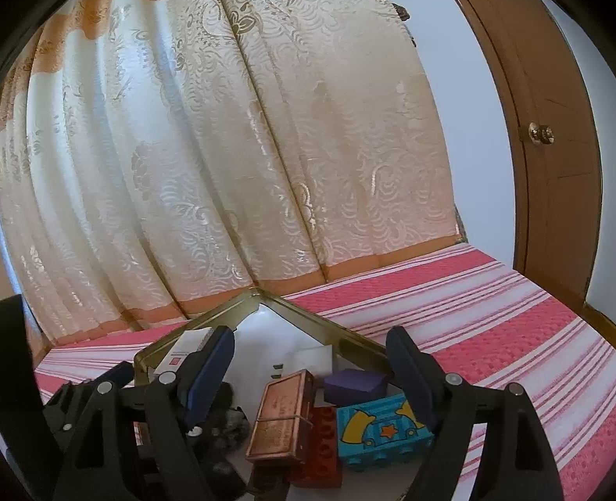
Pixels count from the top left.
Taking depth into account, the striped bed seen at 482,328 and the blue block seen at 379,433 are 173 millimetres apart.
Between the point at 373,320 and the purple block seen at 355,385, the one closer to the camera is the purple block seen at 355,385.
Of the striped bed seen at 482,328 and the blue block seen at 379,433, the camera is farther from the striped bed.
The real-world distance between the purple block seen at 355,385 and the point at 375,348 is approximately 35 millimetres.
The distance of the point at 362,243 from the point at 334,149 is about 147 millimetres.
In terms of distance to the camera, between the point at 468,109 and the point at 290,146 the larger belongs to the point at 468,109.
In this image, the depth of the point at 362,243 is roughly 362 millimetres.
